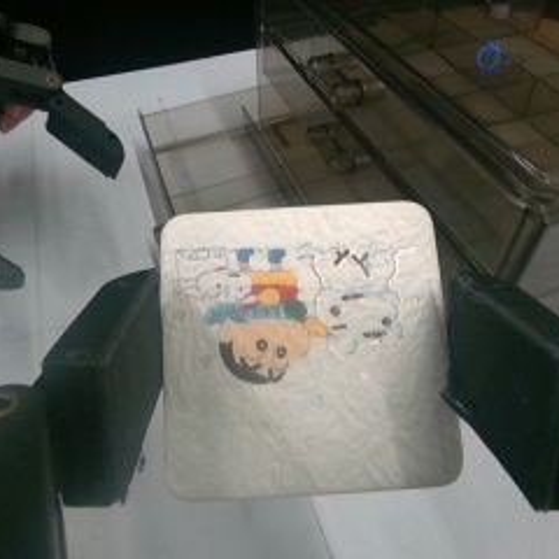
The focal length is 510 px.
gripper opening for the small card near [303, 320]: 5.1 cm.
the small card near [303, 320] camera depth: 9.2 cm.
